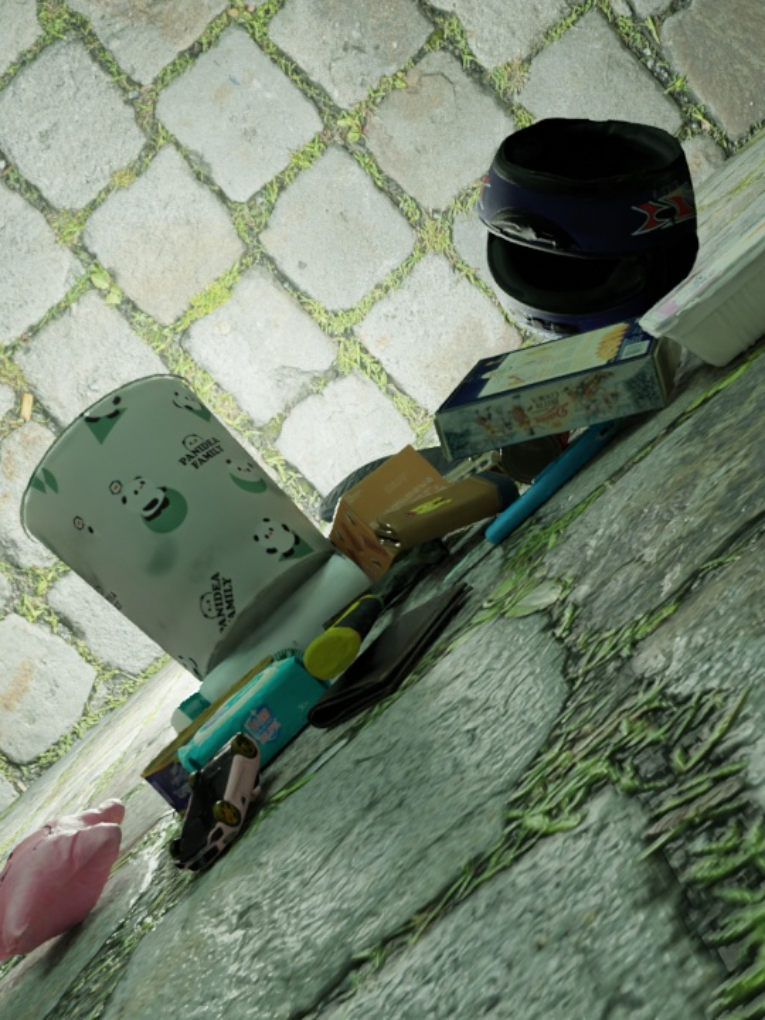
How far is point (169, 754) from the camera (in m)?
1.07
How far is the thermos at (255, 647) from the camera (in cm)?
120.2
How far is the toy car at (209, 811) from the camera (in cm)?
88.6
